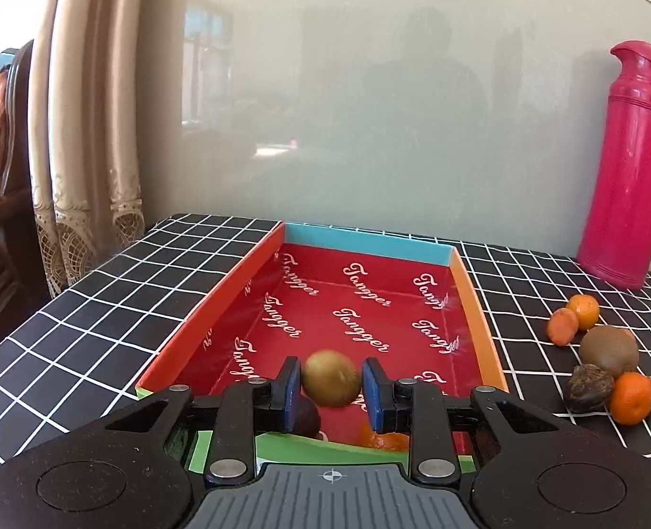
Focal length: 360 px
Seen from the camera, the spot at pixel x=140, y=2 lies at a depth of 16.7 in.
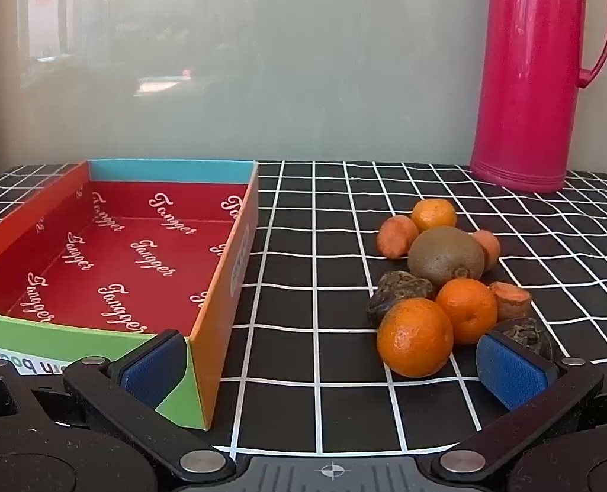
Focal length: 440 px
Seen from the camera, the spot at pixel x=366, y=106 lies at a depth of 22.9 in.
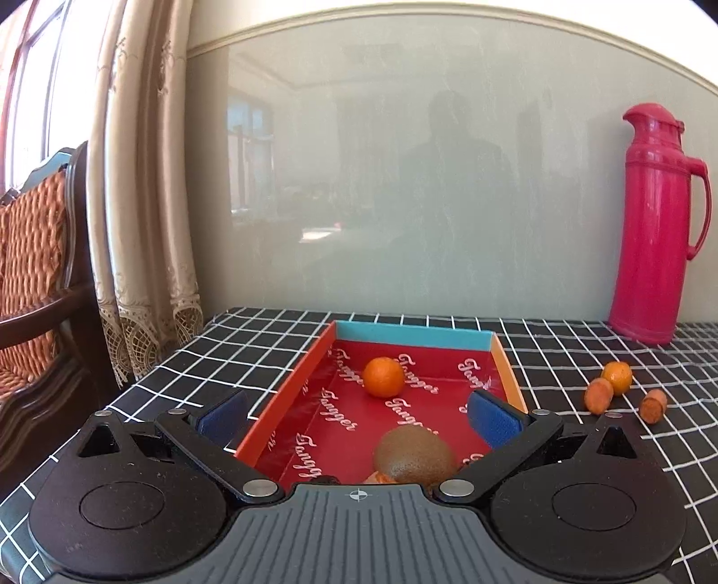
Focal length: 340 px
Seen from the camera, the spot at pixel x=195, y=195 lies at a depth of 23.1 in.
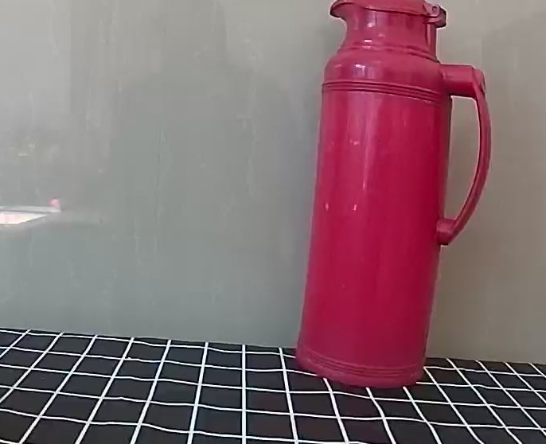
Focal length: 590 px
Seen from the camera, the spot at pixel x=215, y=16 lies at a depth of 24.8 in.
